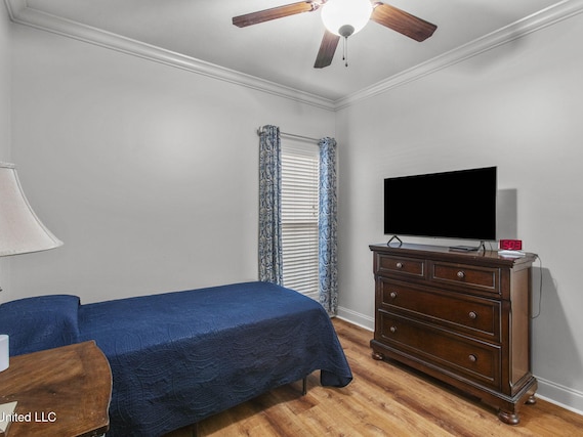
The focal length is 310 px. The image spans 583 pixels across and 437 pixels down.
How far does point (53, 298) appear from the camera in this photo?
6.66 ft

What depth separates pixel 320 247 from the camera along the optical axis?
3.89 meters

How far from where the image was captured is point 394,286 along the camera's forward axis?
271 cm

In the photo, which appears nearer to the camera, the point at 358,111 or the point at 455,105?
the point at 455,105

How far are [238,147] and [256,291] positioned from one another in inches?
60.4

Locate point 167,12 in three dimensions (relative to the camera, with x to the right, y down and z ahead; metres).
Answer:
(-0.91, -1.52, 2.26)

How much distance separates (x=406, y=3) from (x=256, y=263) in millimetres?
2648

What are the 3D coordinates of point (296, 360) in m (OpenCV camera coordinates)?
(0.04, 1.03, 2.21)

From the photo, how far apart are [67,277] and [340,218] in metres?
2.92

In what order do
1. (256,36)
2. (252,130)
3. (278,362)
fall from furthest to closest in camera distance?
(252,130), (256,36), (278,362)

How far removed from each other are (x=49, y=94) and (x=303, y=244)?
2.79 metres

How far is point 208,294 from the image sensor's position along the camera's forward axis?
2.67 m

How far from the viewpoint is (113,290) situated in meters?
2.60

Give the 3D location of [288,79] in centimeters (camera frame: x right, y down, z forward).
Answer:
(-3, -153, 336)

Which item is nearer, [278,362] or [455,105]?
[278,362]

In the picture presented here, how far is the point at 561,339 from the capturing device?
219 centimetres

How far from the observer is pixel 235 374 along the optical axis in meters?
1.94

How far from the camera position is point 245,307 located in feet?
7.46

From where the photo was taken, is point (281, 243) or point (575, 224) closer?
point (575, 224)

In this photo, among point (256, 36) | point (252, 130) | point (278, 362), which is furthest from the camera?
point (252, 130)

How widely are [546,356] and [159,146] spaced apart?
11.8 feet

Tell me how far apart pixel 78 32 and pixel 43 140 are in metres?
0.91

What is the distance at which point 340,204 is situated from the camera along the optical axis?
13.1 ft
